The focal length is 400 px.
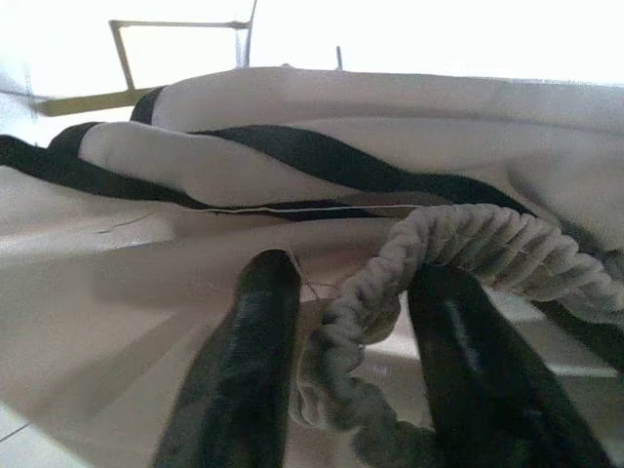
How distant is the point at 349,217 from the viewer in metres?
0.10

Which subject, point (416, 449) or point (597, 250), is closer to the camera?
point (416, 449)

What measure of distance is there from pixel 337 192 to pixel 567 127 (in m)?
0.06

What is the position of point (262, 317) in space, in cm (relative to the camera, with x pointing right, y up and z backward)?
(-1.0, -1.5, -7.2)

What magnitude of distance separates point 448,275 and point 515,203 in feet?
0.10

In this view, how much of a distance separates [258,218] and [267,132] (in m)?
0.02

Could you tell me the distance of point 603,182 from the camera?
92 mm

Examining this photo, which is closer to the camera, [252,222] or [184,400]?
[184,400]

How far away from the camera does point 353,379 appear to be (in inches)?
2.96

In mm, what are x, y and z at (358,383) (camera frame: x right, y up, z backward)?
(8, -28, -75)

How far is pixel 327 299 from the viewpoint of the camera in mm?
85

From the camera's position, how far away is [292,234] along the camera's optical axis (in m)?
0.10

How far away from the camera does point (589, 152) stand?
0.09 m

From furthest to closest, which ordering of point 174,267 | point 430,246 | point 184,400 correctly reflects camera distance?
1. point 174,267
2. point 430,246
3. point 184,400

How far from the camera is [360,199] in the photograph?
10.1 cm

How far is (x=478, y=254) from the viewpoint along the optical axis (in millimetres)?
89

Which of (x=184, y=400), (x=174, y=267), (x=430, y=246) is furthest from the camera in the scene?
(x=174, y=267)

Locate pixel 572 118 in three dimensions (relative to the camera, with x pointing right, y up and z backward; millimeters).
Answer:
(58, 27, -91)

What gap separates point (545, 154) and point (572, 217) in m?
0.02

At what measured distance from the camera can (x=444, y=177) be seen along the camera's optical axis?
0.316ft

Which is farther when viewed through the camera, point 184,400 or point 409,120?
point 409,120

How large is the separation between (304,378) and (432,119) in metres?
0.07

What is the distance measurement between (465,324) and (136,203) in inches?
3.84
